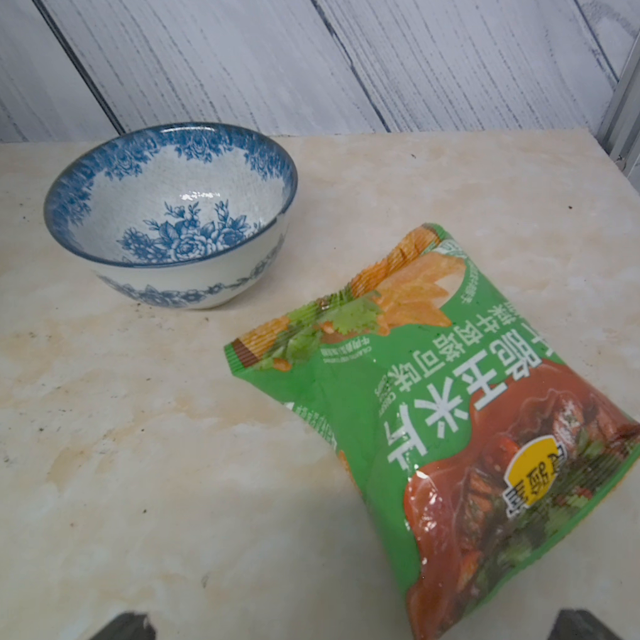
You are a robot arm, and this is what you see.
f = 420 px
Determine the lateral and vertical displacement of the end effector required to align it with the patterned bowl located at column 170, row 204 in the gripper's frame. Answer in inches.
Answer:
4.4 inches left / 2.4 inches up
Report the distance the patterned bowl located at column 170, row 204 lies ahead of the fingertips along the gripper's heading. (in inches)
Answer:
7.9 inches
